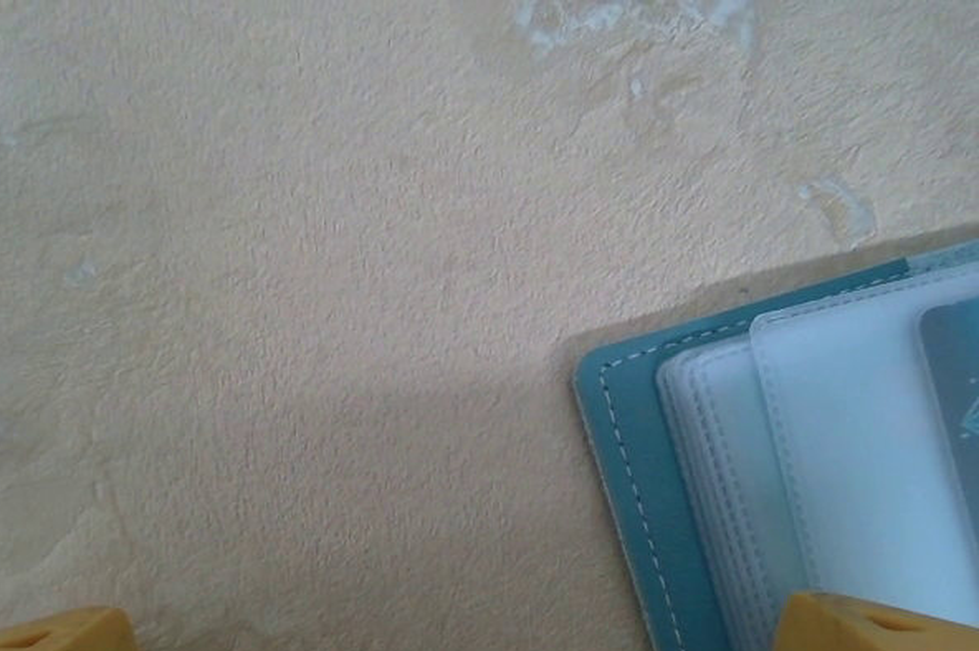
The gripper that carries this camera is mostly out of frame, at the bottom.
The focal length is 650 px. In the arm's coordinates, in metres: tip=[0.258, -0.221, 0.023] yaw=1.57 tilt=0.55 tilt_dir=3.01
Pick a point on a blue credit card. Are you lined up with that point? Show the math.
Blue credit card: at (948, 326)
Spot straight below the gripper: (444, 612)
Error right in the image: about 0.076 m
Error up in the image: about 0.045 m
Image right, in the arm's axes = (cos(yaw), sin(yaw)) = (cos(1.57), sin(1.57)) = (0.001, 1.000)
Image up, in the arm's axes = (-sin(yaw), cos(yaw)) = (-1.000, 0.001)
Move = error right * image right + error up * image up = 0.076 * (0.001, 1.000) + 0.045 * (-1.000, 0.001) = (-0.045, 0.076) m
Target = tip + move = (0.258, -0.221) + (-0.045, 0.076) = (0.213, -0.145) m
Distance to move = sqrt((-0.045)^2 + 0.076^2) = 0.088 m
Lined up (within 0.02 m)? 0.088 >= 0.02, so no
